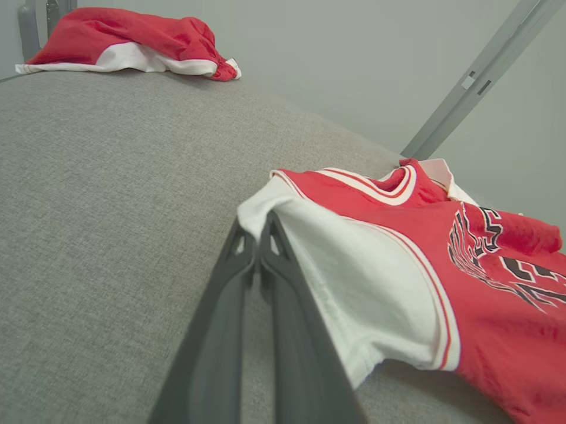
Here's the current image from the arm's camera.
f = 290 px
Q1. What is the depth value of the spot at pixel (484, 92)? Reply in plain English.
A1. The spot at pixel (484, 92) is at a depth of 0.647 m.

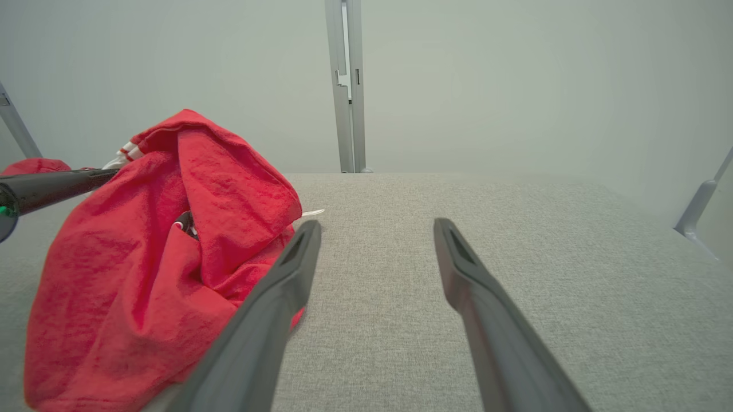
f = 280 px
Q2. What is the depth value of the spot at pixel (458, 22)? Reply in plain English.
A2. The spot at pixel (458, 22) is at a depth of 0.578 m.

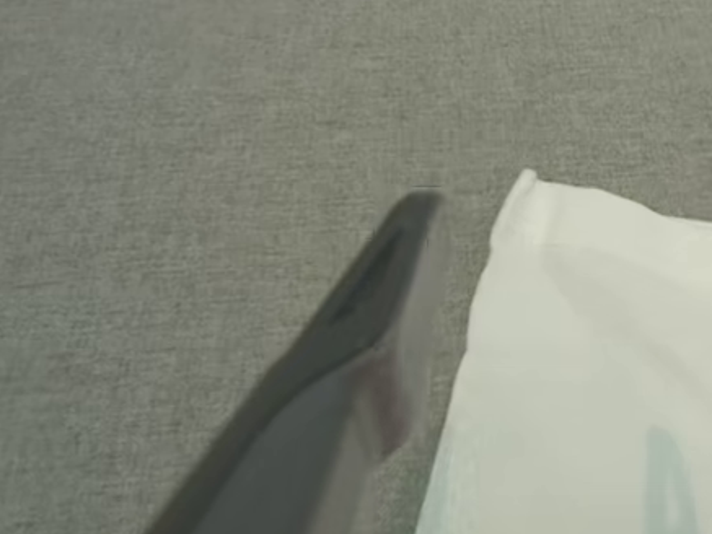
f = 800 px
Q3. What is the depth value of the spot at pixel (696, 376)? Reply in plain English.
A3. The spot at pixel (696, 376) is at a depth of 0.168 m.

